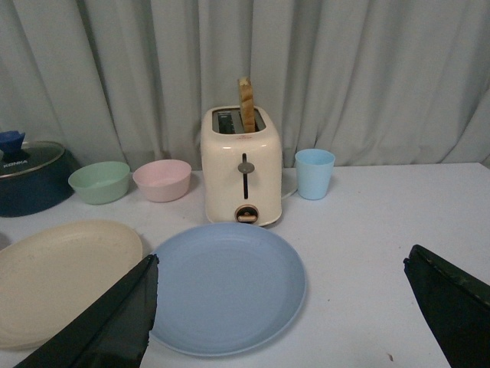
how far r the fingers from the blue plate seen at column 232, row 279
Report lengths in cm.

35.0 cm

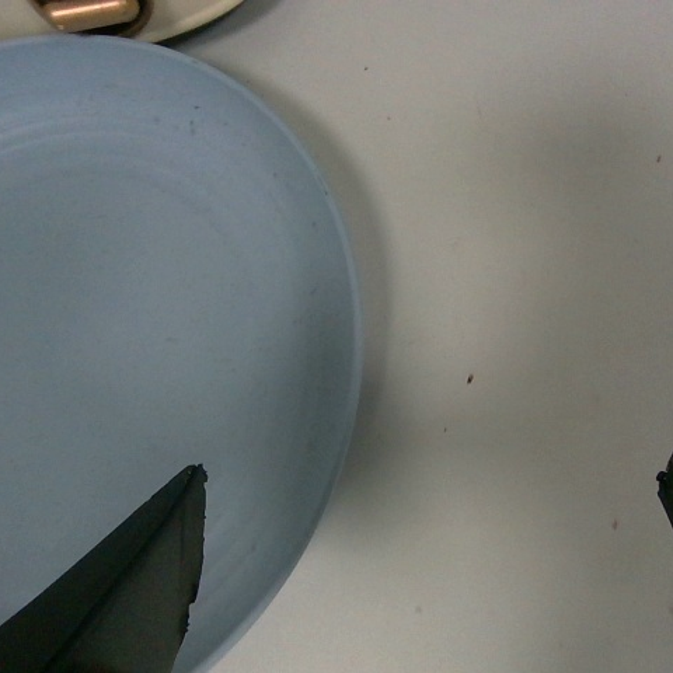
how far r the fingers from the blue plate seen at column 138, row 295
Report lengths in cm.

12.9 cm

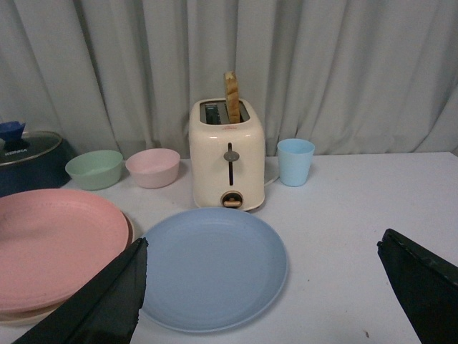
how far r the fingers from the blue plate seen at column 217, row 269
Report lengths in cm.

33.9 cm

